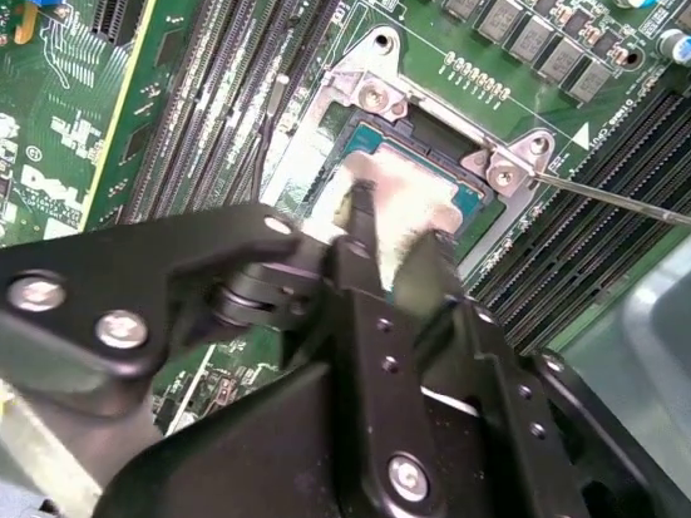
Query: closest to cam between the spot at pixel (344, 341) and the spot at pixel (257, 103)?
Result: the spot at pixel (344, 341)
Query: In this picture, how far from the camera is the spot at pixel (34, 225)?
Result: 18.1 cm
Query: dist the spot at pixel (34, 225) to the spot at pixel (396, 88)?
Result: 13.8 cm
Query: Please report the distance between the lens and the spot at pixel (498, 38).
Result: 13.2 cm
